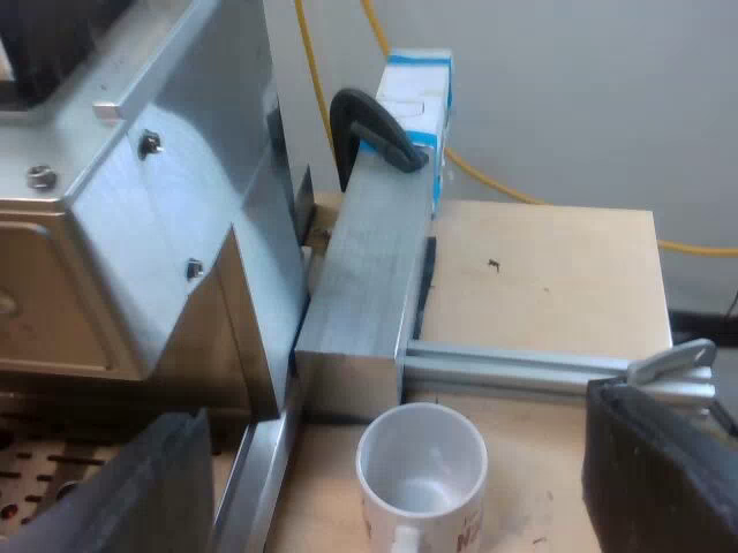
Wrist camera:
Which object lies further away from the lens, point <519, 406> or point <121, 99>? Answer: Probably point <519, 406>.
Which is more close to camera, point <321, 370> or point <148, 224>? Answer: Point <148, 224>, I think.
i need the depth for point <182, 125> Answer: Roughly 33.0 centimetres from the viewpoint.
farther from camera: point <556, 489> than point <622, 287>? Answer: no
I want to know how far point <121, 99> is from point <148, 224>. Answer: About 5.3 centimetres apart.
So how far is point <182, 125> from point <622, 287>? Answer: Close to 45.9 centimetres.
